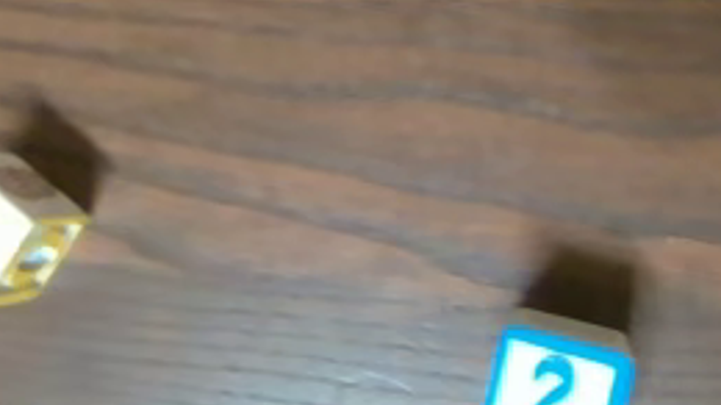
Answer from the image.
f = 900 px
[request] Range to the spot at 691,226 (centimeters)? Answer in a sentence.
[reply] Seen from the camera, the spot at 691,226 lies at a depth of 22.4 centimeters.
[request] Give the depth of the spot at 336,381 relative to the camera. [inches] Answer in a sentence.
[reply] The spot at 336,381 is at a depth of 9.8 inches.
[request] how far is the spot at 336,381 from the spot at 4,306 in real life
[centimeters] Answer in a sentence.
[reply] The Euclidean distance from the spot at 4,306 to the spot at 336,381 measures 10.3 centimeters.
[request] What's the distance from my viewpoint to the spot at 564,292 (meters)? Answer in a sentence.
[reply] The spot at 564,292 sits 0.233 meters from the camera.
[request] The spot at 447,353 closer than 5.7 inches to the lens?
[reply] nope
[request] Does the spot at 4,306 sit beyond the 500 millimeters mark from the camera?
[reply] nope
